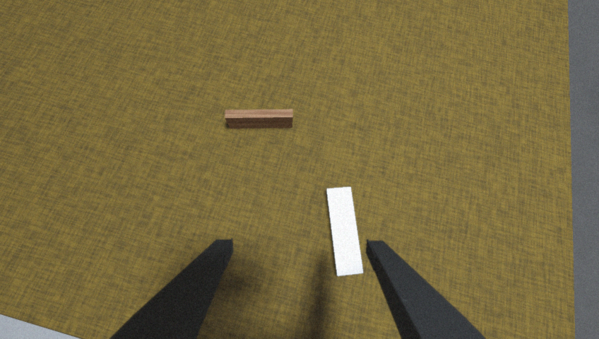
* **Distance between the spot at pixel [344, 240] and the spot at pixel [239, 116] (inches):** 6
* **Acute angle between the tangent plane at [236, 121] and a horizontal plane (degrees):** 89
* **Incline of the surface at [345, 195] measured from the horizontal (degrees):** 0
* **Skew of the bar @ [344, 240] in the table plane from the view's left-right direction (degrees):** 85
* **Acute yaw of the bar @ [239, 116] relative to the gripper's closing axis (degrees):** 3
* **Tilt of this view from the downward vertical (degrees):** 15
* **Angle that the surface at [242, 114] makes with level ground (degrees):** 3
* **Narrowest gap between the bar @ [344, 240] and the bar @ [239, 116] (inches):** 3
